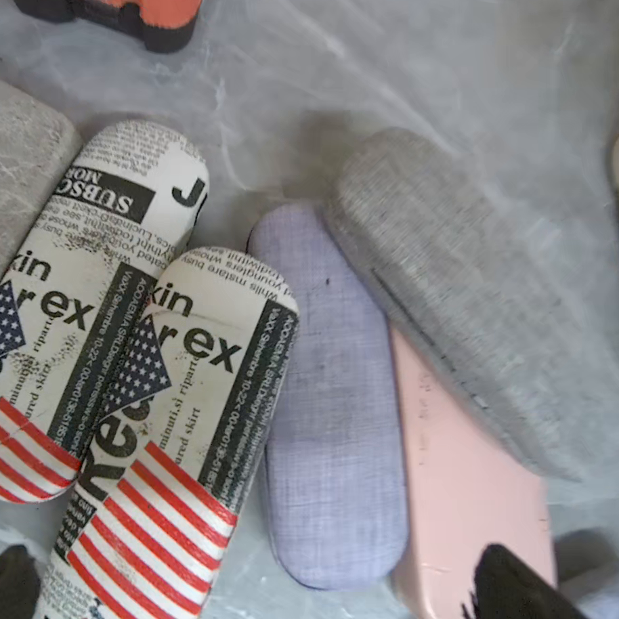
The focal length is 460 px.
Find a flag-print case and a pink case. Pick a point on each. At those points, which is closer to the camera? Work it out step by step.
Flag-print case: at (37, 364), depth ≈ 17.0 cm
Pink case: at (475, 497), depth ≈ 20.2 cm
Compare the depths: 17.0 < 20.2
Closer to the camera: flag-print case
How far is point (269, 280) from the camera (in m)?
0.174
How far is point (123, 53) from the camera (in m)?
0.241
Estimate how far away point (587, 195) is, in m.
0.285
